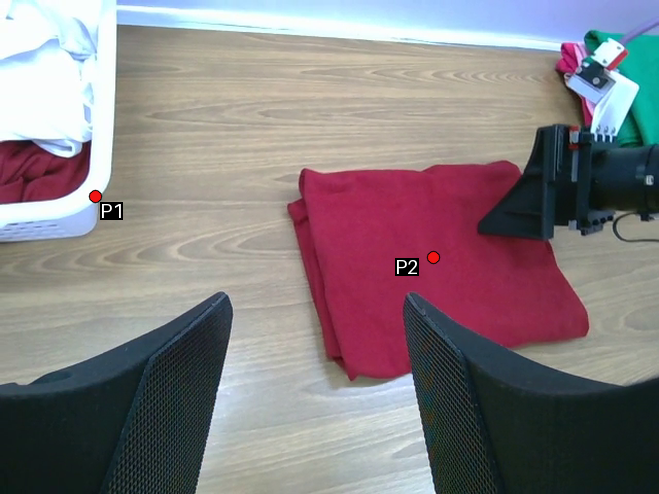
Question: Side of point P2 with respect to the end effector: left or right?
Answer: right

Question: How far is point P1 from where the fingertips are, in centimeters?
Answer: 21.2cm

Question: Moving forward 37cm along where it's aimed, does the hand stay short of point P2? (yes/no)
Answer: no

